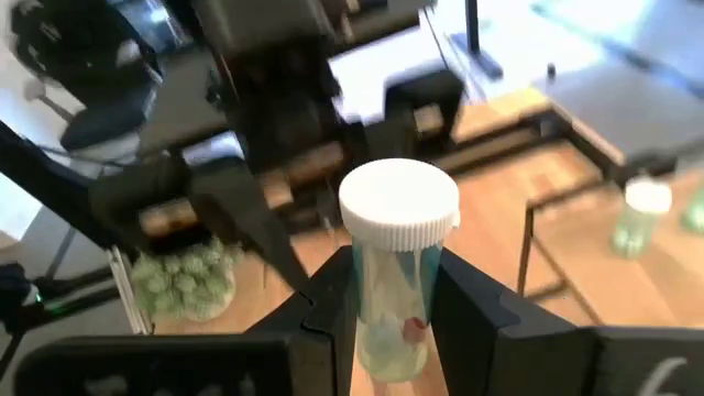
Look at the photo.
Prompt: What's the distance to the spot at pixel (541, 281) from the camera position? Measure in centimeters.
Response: Depth: 44.3 centimeters.

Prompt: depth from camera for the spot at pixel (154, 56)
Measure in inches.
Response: 88.1 inches or so.

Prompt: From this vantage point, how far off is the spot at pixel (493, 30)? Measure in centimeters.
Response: 272.1 centimeters from the camera.

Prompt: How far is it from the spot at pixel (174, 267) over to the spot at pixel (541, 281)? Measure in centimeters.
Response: Looks like 46.7 centimeters.

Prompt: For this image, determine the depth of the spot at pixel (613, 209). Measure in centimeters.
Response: Estimated at 31.9 centimeters.

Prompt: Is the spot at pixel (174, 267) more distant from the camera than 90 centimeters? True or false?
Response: False.

